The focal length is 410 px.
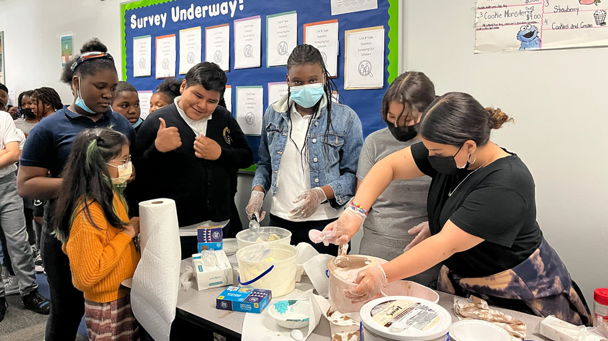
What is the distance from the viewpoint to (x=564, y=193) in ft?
6.16

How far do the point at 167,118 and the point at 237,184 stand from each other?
981mm

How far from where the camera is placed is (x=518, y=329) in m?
1.14

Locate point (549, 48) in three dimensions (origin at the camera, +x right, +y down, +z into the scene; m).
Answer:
(1.10, -0.55, 1.82)

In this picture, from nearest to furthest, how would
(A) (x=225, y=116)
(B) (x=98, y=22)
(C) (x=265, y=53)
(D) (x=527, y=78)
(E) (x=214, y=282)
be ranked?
(E) (x=214, y=282) < (D) (x=527, y=78) < (A) (x=225, y=116) < (C) (x=265, y=53) < (B) (x=98, y=22)

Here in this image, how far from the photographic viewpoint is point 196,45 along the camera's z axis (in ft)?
9.96

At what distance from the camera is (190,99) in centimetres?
202

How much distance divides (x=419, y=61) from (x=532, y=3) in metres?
0.55

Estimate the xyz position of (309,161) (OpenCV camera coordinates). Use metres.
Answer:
(0.03, -0.04, 2.00)

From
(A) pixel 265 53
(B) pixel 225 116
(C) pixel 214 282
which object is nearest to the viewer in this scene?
(C) pixel 214 282

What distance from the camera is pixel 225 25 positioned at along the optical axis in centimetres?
285

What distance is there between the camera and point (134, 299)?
1449 millimetres

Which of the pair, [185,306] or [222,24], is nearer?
[185,306]

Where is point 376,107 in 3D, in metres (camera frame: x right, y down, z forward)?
(0.41, -0.36, 2.30)

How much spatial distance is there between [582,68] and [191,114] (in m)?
1.82

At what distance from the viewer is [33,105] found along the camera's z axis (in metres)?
3.64

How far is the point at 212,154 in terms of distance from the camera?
6.75ft

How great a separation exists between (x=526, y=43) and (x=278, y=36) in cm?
141

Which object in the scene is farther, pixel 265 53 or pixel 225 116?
pixel 265 53

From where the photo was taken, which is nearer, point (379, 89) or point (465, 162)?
point (465, 162)

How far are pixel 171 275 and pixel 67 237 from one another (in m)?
0.48

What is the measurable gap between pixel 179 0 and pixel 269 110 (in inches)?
59.2

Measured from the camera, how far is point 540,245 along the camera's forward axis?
50.0 inches
